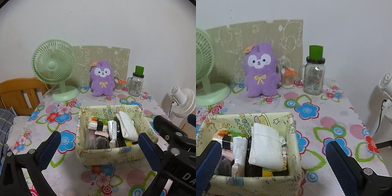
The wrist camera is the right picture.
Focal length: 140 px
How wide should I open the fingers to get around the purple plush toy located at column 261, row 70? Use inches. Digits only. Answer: 5.0
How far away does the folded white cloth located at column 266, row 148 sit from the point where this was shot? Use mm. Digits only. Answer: 240
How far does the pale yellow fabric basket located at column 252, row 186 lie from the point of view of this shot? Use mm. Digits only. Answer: 176
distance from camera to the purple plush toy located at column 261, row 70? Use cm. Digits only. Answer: 50.4
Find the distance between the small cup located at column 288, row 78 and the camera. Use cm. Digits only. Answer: 55.6
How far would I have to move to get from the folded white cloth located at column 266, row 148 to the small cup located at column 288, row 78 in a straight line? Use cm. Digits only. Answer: 37.2
